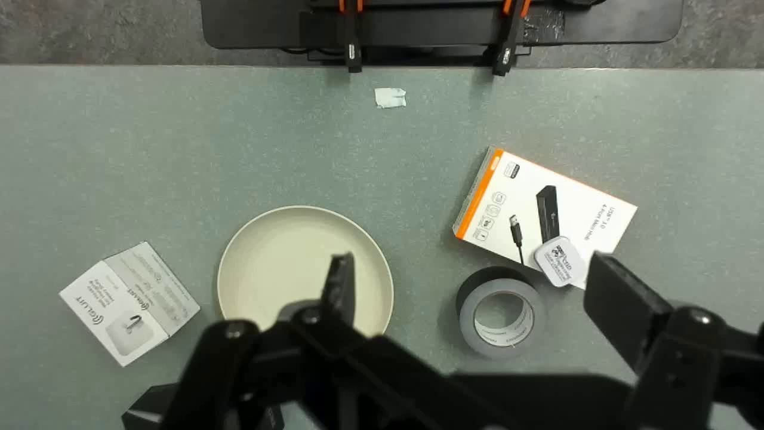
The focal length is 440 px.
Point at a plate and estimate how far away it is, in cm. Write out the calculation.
Pixel: (282, 246)
Opposite edges: (219, 264), (390, 274)
Size in pixels = sqrt((390 - 219)^2 + (274 - 264)^2) = 171 px
Real size ≈ 24.5 cm
Distance = focal length * real size / size in pixels = 440 * 24.5 / 171 = 63.0 cm
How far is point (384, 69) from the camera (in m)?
0.577
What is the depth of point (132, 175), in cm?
63.0
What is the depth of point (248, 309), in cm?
65.5
